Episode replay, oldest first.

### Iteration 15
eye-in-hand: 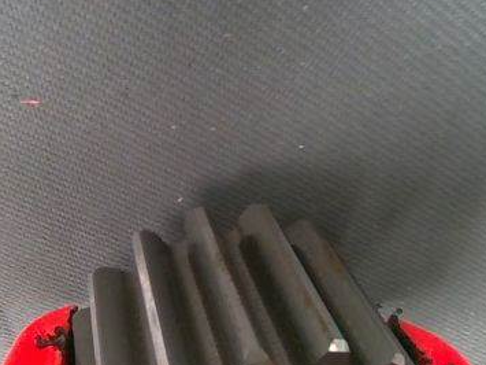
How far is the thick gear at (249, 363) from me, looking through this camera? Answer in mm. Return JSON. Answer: {"estimate_mm": 64}
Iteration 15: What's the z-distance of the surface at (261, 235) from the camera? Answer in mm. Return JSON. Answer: {"estimate_mm": 86}
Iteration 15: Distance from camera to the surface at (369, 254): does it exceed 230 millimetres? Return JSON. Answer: {"estimate": false}

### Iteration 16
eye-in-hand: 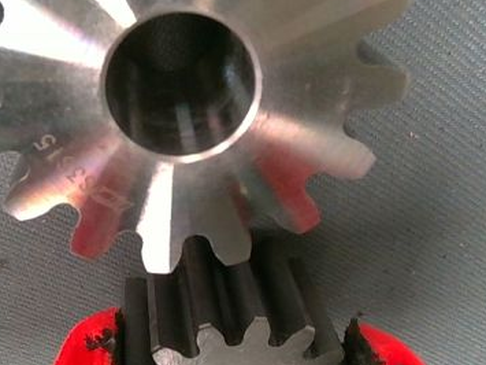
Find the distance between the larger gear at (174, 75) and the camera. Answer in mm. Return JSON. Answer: {"estimate_mm": 84}

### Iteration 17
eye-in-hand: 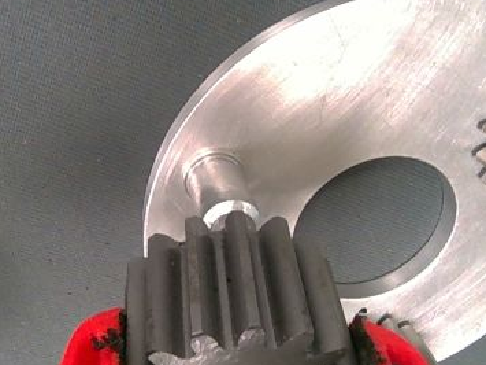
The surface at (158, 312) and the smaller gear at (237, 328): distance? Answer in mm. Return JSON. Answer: {"estimate_mm": 13}
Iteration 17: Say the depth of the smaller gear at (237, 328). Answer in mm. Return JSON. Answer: {"estimate_mm": 81}
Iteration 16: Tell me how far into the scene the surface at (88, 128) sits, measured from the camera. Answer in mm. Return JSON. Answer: {"estimate_mm": 59}
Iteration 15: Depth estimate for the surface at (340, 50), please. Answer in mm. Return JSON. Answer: {"estimate_mm": 83}
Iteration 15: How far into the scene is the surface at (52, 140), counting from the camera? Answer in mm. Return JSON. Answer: {"estimate_mm": 84}
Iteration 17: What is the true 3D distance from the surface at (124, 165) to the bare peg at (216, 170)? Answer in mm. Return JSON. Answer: {"estimate_mm": 28}
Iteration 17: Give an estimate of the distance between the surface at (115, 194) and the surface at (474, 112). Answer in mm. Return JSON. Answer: {"estimate_mm": 99}
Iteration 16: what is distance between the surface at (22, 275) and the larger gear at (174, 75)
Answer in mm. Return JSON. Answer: {"estimate_mm": 52}
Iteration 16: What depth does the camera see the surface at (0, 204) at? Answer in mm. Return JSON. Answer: {"estimate_mm": 94}
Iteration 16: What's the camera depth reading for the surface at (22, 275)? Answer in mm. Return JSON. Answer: {"estimate_mm": 102}
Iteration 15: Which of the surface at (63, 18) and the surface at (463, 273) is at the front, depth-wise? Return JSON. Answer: {"estimate": "surface at (63, 18)"}
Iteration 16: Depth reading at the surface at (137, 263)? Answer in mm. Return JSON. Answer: {"estimate_mm": 106}
